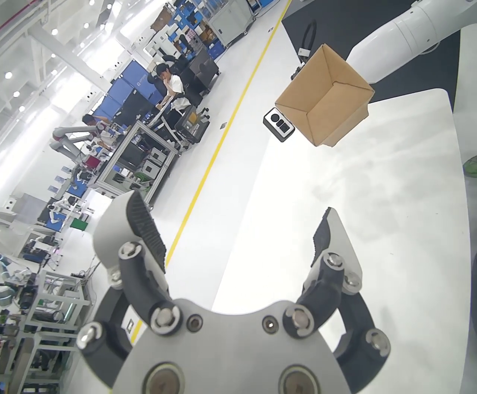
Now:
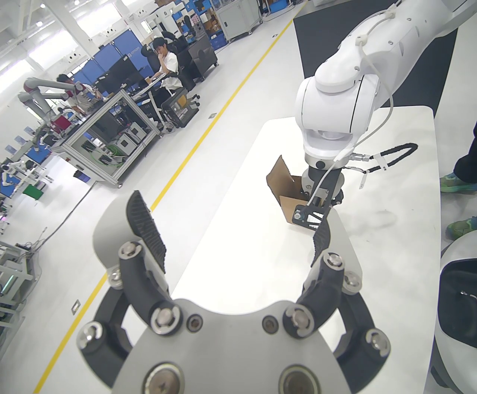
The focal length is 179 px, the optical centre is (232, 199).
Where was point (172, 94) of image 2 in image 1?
[182, 113]
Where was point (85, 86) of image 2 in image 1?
[105, 125]
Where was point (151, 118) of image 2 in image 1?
[168, 140]
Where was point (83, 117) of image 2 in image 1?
[109, 152]
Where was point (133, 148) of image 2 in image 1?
[157, 172]
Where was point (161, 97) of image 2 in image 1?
[174, 119]
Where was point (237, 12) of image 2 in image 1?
[228, 17]
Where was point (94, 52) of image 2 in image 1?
[107, 87]
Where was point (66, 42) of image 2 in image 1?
[81, 83]
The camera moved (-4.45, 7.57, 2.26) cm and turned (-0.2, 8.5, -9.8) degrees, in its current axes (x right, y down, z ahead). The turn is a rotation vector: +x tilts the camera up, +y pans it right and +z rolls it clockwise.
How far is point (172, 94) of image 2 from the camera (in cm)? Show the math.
Match in image 1: (182, 113)
Lens distortion: small
Corrected for the turn = (182, 113) rotated by (0.2, -8.5, 9.8) degrees = (169, 98)
Disparity in y = 98 - 94 = 4 px, too small to triangulate
Depth by eye ~ 287.5 cm
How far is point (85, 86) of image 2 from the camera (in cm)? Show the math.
Match in image 1: (105, 125)
Lens distortion: too large to triangulate
Depth by eye ~ 255.5 cm
